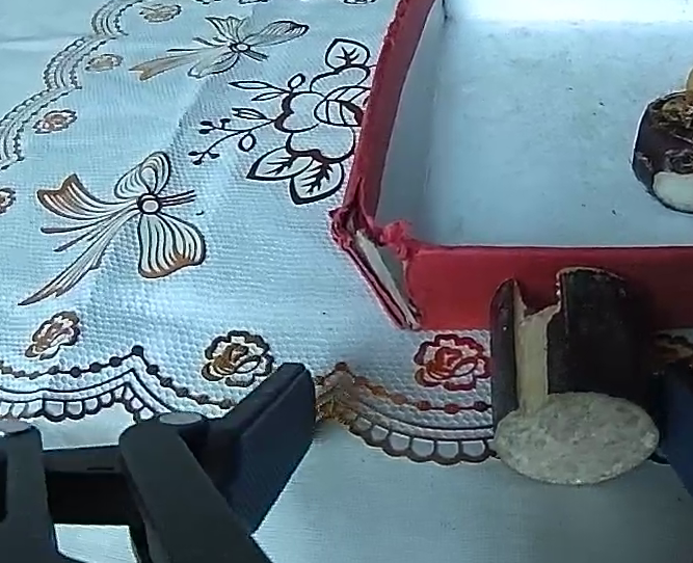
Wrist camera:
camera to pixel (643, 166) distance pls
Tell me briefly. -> Roughly 20.6 cm.
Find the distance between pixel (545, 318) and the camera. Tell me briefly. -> Close to 14.4 cm.
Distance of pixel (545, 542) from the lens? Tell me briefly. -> The camera is 14.3 cm from pixel (545, 542).
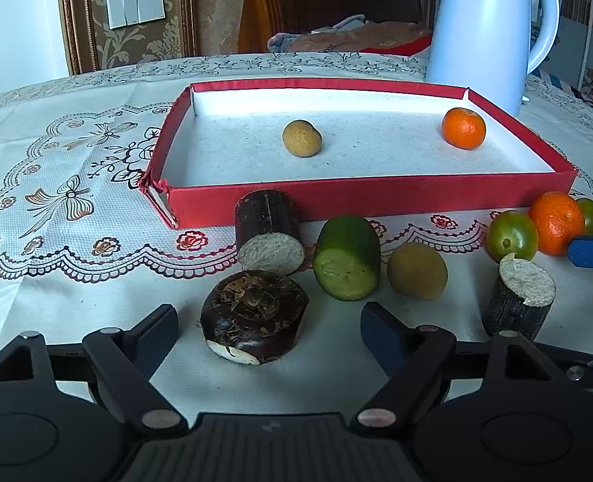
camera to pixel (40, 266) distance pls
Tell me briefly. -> Roughly 17.4 cm.
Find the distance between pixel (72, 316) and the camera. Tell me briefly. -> Close to 15.3 cm.
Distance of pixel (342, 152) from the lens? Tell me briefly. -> The camera is 28.8 cm from pixel (342, 152).
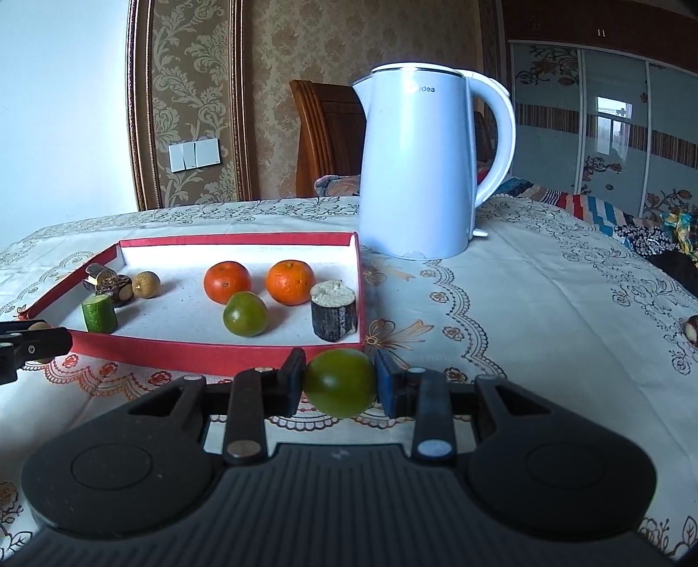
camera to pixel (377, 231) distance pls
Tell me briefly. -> Roughly 39.0 cm.
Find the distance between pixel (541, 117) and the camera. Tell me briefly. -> Close to 263.4 cm.
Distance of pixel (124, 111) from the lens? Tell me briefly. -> The camera is 72.8 cm from pixel (124, 111).
